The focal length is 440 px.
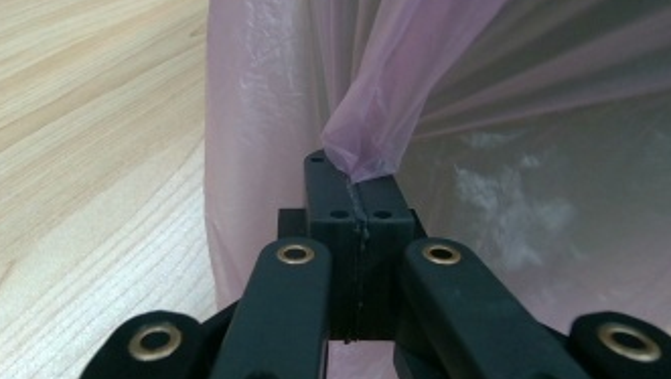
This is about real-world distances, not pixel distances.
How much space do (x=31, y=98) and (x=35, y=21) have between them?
2.80 inches

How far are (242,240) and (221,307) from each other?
0.028 m

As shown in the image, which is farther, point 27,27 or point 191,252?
point 27,27

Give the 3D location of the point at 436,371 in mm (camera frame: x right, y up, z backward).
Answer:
(16, -30, -74)

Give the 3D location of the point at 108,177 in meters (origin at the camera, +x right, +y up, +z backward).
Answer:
(-0.104, 0.006, -0.194)

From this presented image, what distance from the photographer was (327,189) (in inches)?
3.88

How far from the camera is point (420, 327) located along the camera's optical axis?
0.076 m

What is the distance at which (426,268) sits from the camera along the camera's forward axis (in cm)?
7.5

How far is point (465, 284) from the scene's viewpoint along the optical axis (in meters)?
0.071

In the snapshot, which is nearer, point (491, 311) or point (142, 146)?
point (491, 311)

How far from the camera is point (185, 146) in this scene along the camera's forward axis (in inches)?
8.33

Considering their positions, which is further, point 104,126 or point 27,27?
point 27,27

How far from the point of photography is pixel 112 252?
0.173 metres

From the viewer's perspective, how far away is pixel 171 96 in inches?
9.09

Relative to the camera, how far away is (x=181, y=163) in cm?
20.5

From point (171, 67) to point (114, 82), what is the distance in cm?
3.2

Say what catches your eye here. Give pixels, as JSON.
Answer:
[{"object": "film", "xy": [485, 90]}]

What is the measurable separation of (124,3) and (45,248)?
7.18 inches
